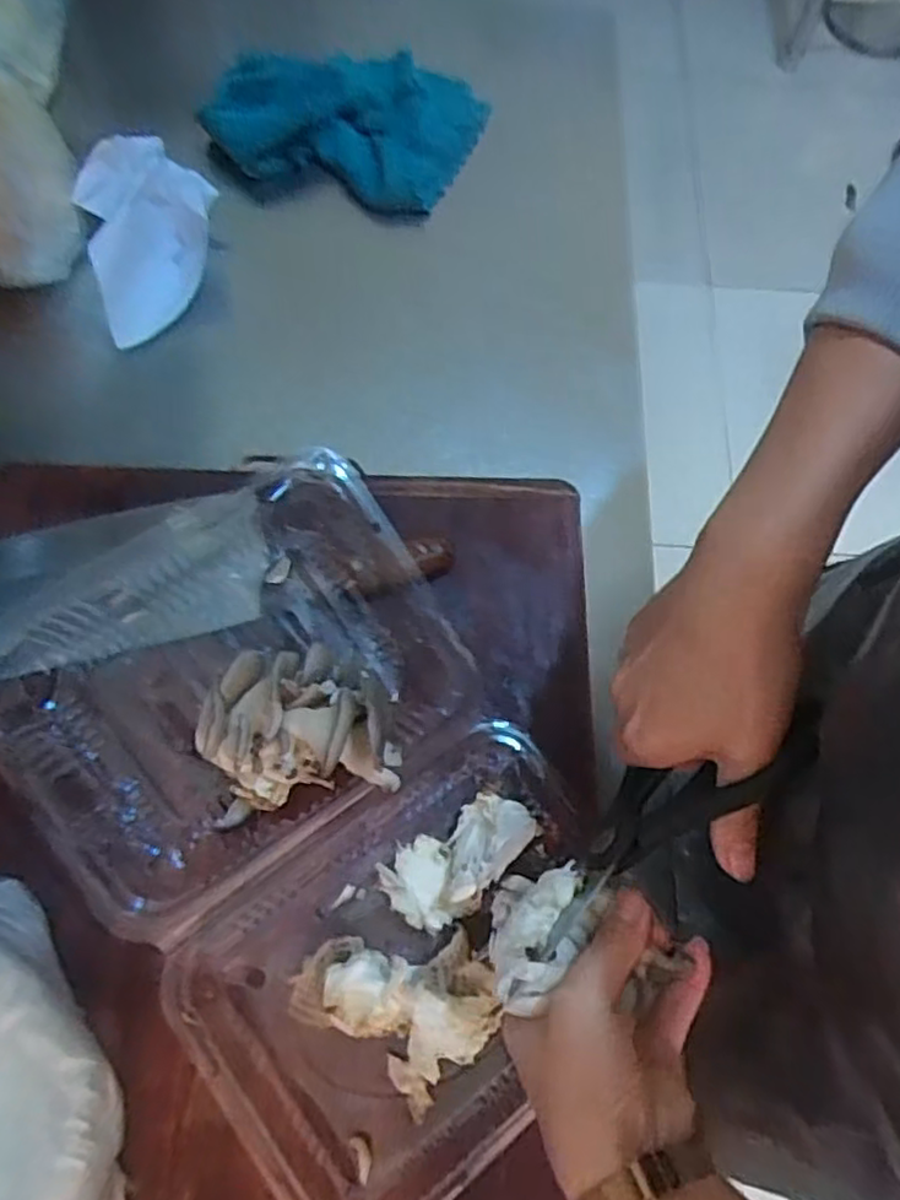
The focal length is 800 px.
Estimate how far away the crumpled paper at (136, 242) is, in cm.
59.3
